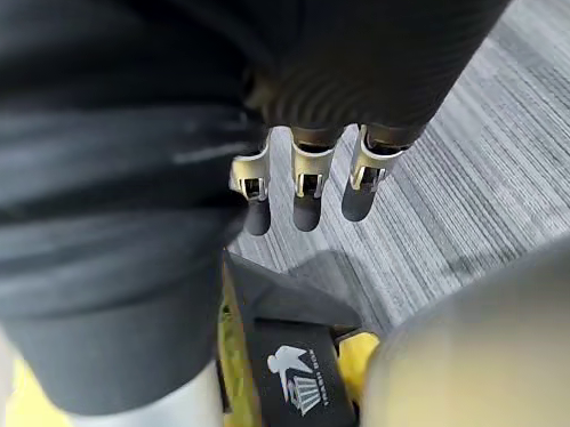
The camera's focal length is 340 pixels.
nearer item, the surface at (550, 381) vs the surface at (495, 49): surface at (550, 381)
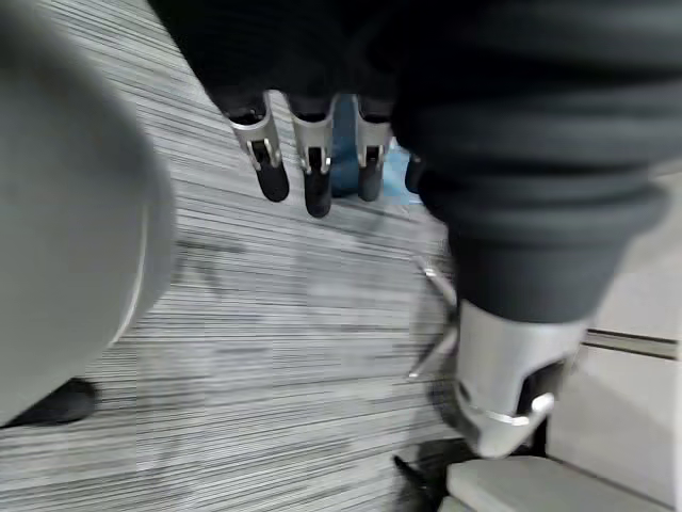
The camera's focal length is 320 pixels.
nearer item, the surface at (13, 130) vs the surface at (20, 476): surface at (13, 130)
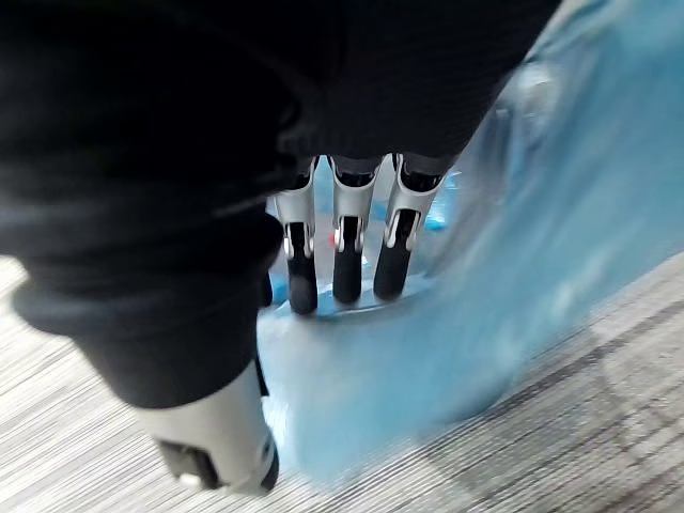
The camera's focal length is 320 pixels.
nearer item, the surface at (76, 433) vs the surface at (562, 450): surface at (562, 450)
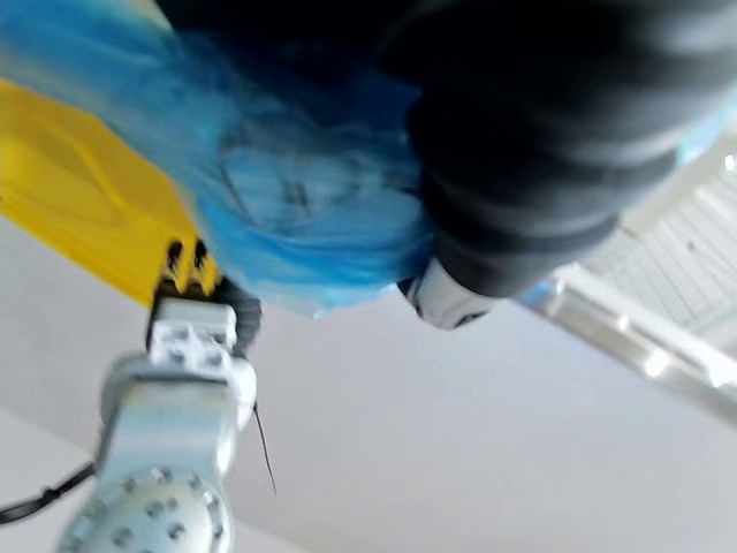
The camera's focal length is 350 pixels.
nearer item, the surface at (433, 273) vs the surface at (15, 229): surface at (433, 273)
